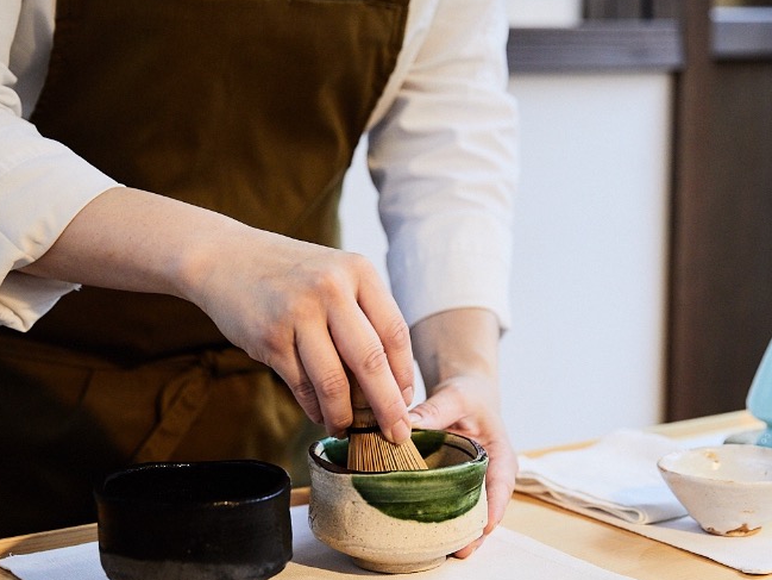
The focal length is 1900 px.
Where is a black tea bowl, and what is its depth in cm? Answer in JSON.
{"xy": [195, 531], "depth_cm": 112.9}
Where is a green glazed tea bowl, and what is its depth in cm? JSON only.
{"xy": [400, 504], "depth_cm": 120.5}
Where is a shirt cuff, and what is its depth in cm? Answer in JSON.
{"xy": [5, 229], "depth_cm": 126.5}
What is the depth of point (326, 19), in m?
1.532
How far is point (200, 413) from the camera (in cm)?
163.5
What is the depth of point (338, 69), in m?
1.563
